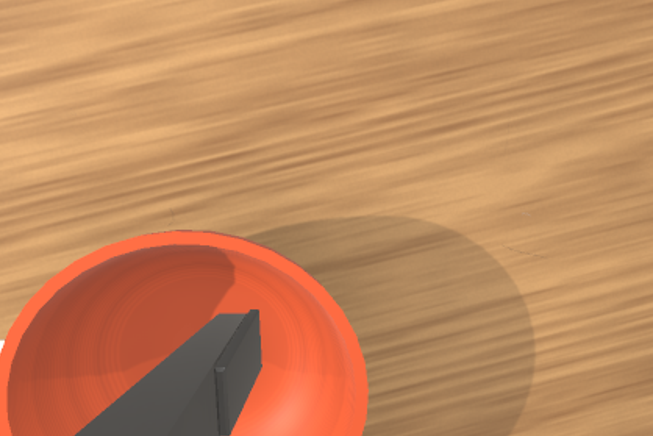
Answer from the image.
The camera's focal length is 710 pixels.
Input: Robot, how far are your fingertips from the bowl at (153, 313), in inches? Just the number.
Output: 4.7
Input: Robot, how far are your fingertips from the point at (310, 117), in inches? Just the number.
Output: 3.9
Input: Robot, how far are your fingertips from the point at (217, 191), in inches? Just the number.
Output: 4.3
